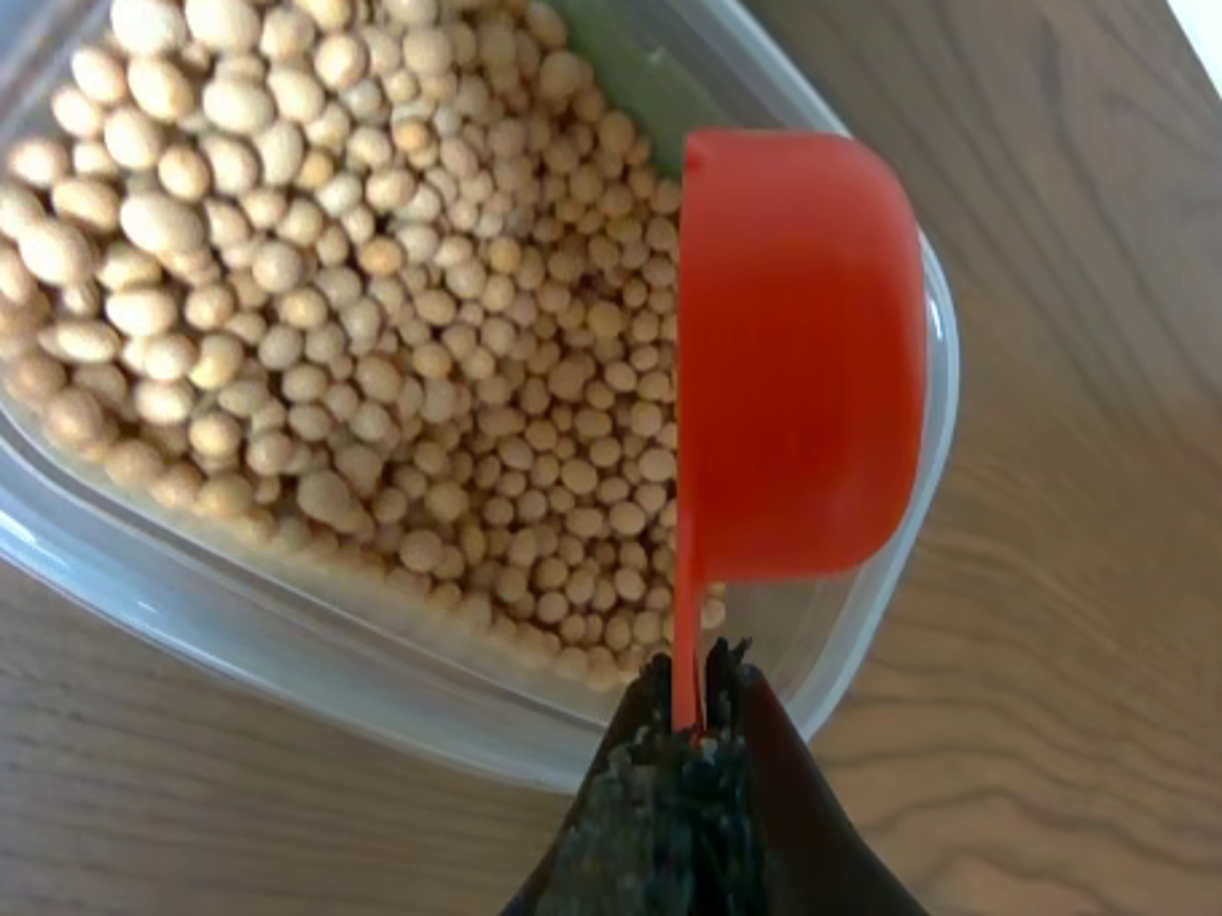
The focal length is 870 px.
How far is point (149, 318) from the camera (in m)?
0.11
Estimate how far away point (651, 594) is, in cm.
17.4
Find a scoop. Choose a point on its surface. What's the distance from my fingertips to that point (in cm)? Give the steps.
Where the fingertips would meet: pixel (672, 748), depth ≈ 9.5 cm
Scoop: pixel (799, 275), depth ≈ 9.6 cm
Ahead = object depth - fingertip depth = 9.6 - 9.5 = 0.1 cm
Right of the fingertips ≈ 1.4 cm
Down from the fingertips ≈ -5.2 cm
Straight-line distance = √(ahead² + right² + down²) = √(0.1² + 1.4² + (-5.2)²) = 5.4 cm
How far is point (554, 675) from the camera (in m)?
0.15
